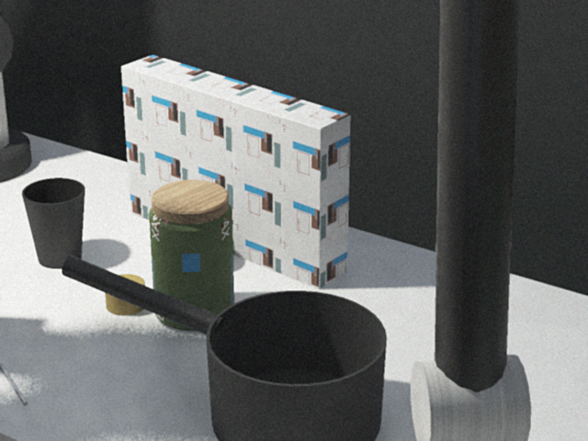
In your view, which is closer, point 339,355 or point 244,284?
point 339,355

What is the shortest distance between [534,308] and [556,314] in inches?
1.03

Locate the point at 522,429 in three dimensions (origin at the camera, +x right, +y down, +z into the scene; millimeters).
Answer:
(188, 172, 1066)

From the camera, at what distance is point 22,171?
1.762 m

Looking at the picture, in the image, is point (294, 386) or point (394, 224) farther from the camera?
point (394, 224)

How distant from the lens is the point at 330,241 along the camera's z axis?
1.473 meters

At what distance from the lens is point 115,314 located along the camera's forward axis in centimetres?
143.4

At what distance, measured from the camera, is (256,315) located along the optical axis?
4.231 feet

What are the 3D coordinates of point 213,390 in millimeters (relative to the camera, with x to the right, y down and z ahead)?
(-75, 159, 1208)

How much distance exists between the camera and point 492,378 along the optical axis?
1059 mm

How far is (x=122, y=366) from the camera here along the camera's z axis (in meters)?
1.343

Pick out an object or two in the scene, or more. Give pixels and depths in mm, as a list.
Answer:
- box (248, 156): 1481 mm
- jar (192, 245): 1350 mm

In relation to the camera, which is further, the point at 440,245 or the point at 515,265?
the point at 515,265

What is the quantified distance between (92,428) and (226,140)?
40.2cm

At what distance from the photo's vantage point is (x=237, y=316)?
1274 mm

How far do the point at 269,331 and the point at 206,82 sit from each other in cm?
35.8

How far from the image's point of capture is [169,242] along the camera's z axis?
4.439 ft

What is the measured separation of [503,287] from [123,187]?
0.800 metres
